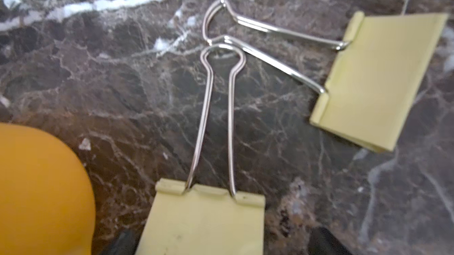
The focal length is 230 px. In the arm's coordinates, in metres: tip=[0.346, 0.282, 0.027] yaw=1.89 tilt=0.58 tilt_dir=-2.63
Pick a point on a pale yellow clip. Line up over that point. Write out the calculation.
Pale yellow clip: pixel (203, 226)
Where the gripper would land: (221, 243)
Gap right in the image: about -0.008 m
Gap up in the image: about 0.006 m
Image right, in the arm's axes = (cos(yaw), sin(yaw)) = (cos(1.89), sin(1.89)) = (-0.314, 0.949)
Image up, in the arm's axes = (-sin(yaw), cos(yaw)) = (-0.949, -0.314)
Move = gap right * image right + gap up * image up = -0.008 * (-0.314, 0.949) + 0.006 * (-0.949, -0.314) = (-0.003, -0.009) m
New position = tip + move = (0.346, 0.282) + (-0.003, -0.009) = (0.343, 0.273) m
Distance to move = sqrt((-0.003)^2 + (-0.009)^2) = 0.009 m
Lined up before moving (within 0.02 m)? 0.009 < 0.02, so yes
